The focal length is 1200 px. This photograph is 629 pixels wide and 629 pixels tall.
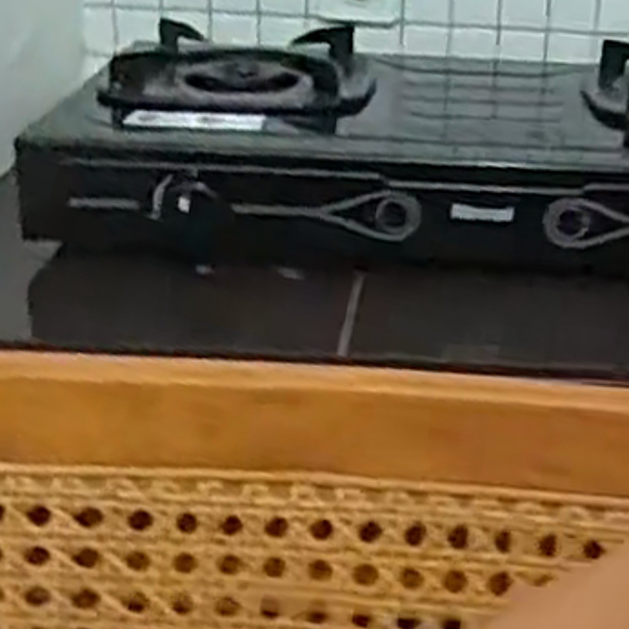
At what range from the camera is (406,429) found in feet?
1.384

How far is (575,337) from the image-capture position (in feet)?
2.958

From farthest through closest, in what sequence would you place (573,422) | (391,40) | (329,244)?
1. (391,40)
2. (329,244)
3. (573,422)

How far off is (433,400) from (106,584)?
13.3cm

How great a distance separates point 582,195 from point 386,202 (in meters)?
0.138

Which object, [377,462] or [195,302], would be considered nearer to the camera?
[377,462]

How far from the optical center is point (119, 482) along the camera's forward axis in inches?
17.10

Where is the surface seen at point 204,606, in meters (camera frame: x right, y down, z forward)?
(-0.039, 0.104, 0.438)

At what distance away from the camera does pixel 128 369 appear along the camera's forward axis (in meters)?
0.434

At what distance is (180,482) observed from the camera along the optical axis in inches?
17.09

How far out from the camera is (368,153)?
2.822ft

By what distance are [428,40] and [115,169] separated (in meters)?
0.535

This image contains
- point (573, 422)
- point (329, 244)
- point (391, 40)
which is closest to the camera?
point (573, 422)

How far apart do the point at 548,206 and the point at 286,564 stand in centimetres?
46.2

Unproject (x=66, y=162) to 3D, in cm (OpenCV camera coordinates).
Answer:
(-17.3, -10.7, 87.3)

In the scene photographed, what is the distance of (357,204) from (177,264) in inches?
5.64

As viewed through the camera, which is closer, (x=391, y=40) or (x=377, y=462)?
(x=377, y=462)

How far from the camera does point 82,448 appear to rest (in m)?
0.431

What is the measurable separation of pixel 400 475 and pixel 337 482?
2.3 cm

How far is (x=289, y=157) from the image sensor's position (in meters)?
0.855

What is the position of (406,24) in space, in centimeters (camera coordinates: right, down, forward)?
(9.9, -31.1, 128.8)

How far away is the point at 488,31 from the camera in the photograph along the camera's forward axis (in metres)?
1.261

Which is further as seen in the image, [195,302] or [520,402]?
[195,302]
